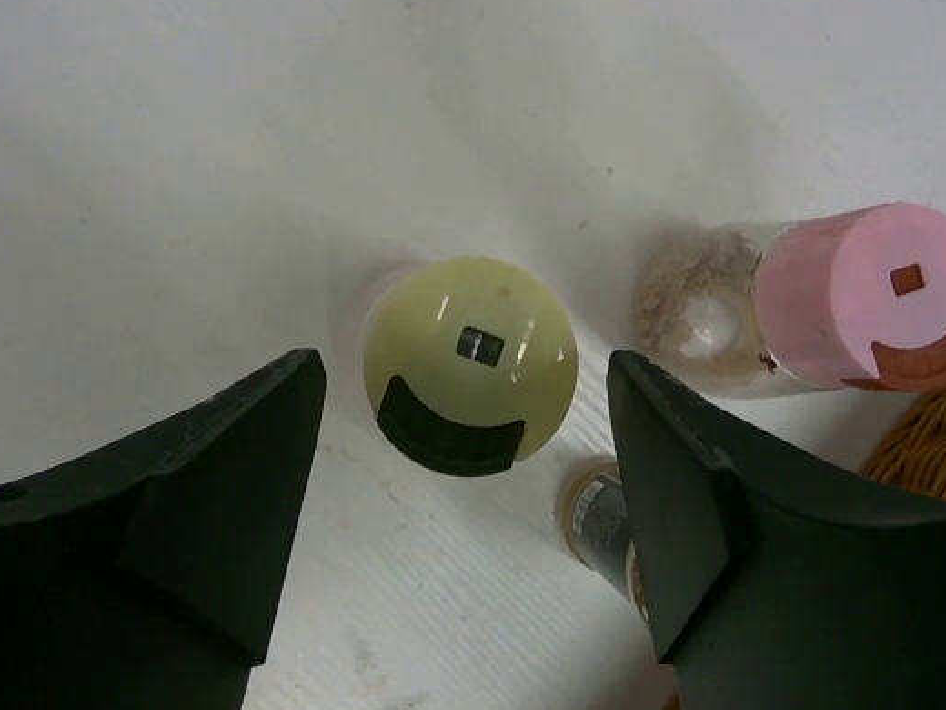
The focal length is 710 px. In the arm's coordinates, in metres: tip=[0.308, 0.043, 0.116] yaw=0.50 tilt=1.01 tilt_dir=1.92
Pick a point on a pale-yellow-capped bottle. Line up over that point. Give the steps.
Pale-yellow-capped bottle: at (472, 363)
Going straight down, the gripper lands at: (462, 367)
Offset right in the image ≈ 0.002 m
Offset up in the image ≈ 0.001 m
Image right, in the arm's axes = (cos(yaw), sin(yaw)) = (cos(0.50), sin(0.50)) = (0.878, 0.479)
Image up, in the arm's axes = (-sin(yaw), cos(yaw)) = (-0.479, 0.878)
Move = offset right × image right + offset up × image up = 0.002 × (0.878, 0.479) + 0.001 × (-0.479, 0.878) = (0.001, 0.002) m
New position = tip + move = (0.308, 0.043) + (0.001, 0.002) = (0.309, 0.045) m
Distance to move = √(0.001² + 0.002²) = 0.002 m
Lined up to begin with (within 0.02 m)? 0.002 < 0.02, so yes
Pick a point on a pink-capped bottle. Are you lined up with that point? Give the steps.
Pink-capped bottle: at (872, 295)
Going straight down, the gripper lands at: (462, 367)
Offset right in the image ≈ 0.100 m
Offset up in the image ≈ 0.016 m
Image right, in the arm's axes = (cos(yaw), sin(yaw)) = (cos(0.50), sin(0.50)) = (0.878, 0.479)
Image up, in the arm's axes = (-sin(yaw), cos(yaw)) = (-0.479, 0.878)
Move = offset right × image right + offset up × image up = 0.100 × (0.878, 0.479) + 0.016 × (-0.479, 0.878) = (0.080, 0.062) m
New position = tip + move = (0.308, 0.043) + (0.080, 0.062) = (0.388, 0.105) m
Distance to move = √(0.080² + 0.062²) = 0.101 m
Lined up (within 0.02 m)? 0.101 ≥ 0.02, so no
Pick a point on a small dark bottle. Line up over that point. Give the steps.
Small dark bottle: at (593, 510)
Going straight down, the gripper lands at: (462, 367)
Offset right in the image ≈ 0.060 m
Offset up in the image ≈ -0.048 m
Image right, in the arm's axes = (cos(yaw), sin(yaw)) = (cos(0.50), sin(0.50)) = (0.878, 0.479)
Image up, in the arm's axes = (-sin(yaw), cos(yaw)) = (-0.479, 0.878)
Move = offset right × image right + offset up × image up = 0.060 × (0.878, 0.479) + (-0.048) × (-0.479, 0.878) = (0.076, -0.013) m
New position = tip + move = (0.308, 0.043) + (0.076, -0.013) = (0.384, 0.030) m
Distance to move = √(0.076² + (-0.013)²) = 0.077 m
Lined up to begin with (within 0.02 m)? 0.077 ≥ 0.02, so no
